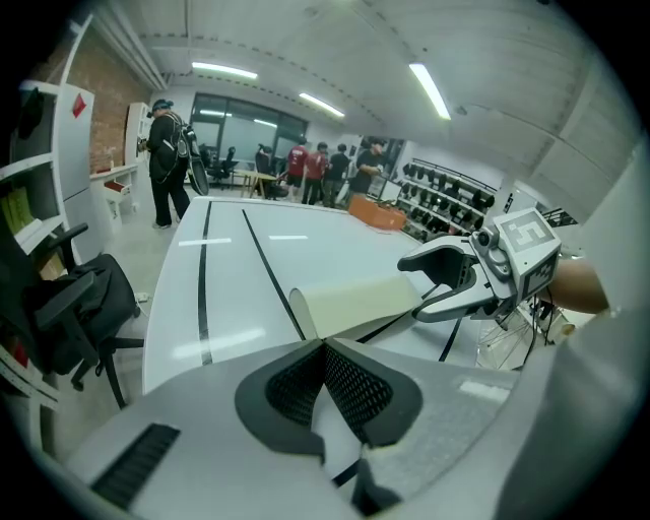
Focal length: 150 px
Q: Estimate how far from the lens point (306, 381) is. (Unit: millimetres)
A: Estimated at 76 millimetres.
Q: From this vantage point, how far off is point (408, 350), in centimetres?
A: 13.8 centimetres.
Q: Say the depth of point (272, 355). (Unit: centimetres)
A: Roughly 7.4 centimetres from the viewpoint.
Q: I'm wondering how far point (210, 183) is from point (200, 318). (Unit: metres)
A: Around 4.763 metres.
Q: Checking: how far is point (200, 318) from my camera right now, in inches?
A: That's 4.1 inches.
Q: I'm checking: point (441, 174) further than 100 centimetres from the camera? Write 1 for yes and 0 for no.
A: 1
